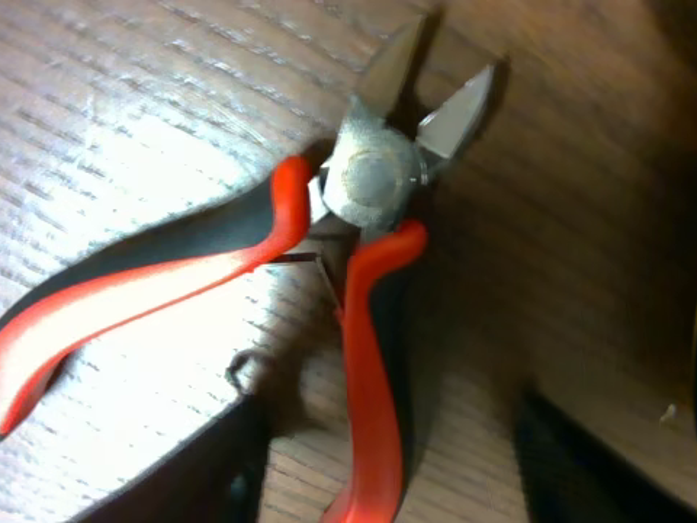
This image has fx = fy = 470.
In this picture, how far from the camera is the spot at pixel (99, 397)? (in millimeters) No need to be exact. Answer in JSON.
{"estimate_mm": 103}
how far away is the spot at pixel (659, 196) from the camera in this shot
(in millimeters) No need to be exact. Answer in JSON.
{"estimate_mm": 74}
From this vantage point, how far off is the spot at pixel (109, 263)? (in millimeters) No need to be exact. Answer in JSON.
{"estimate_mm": 82}
